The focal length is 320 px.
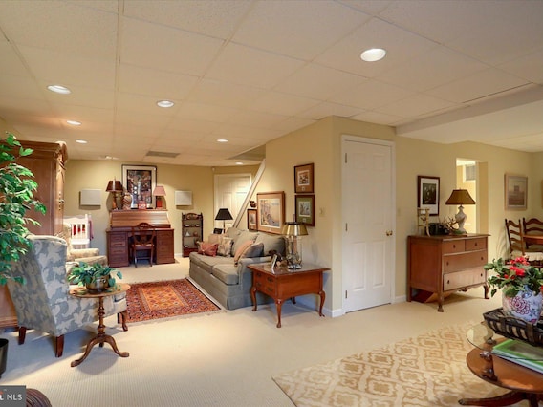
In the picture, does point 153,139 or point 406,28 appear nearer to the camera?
point 406,28

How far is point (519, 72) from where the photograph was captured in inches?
104

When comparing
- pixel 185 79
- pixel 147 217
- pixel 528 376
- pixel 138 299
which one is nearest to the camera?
pixel 528 376

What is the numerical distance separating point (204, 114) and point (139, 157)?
12.3 feet

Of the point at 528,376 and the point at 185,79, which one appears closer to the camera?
the point at 528,376

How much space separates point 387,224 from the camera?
4320 mm

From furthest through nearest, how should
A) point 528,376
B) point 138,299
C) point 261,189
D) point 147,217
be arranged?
1. point 147,217
2. point 261,189
3. point 138,299
4. point 528,376

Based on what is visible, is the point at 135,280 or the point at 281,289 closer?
the point at 281,289

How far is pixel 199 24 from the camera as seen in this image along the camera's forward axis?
1.88m

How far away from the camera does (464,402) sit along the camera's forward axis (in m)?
2.12

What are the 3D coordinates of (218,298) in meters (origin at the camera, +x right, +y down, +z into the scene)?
(-0.73, 1.31, 4.33)

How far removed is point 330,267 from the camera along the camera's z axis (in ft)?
12.7

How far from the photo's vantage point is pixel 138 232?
704 centimetres

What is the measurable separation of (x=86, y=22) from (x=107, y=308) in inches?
96.6

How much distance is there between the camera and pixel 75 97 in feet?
10.2

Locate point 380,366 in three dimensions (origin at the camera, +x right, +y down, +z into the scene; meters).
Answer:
(0.90, 1.36, 2.64)

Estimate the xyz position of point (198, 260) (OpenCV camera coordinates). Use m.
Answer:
(-1.22, 0.95, 5.22)

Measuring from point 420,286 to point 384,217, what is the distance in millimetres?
1059

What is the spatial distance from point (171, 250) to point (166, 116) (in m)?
4.26

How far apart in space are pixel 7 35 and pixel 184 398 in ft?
8.73

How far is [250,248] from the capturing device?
4.28 meters

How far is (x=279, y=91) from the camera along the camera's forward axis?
299 centimetres

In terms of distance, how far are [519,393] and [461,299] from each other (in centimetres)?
268
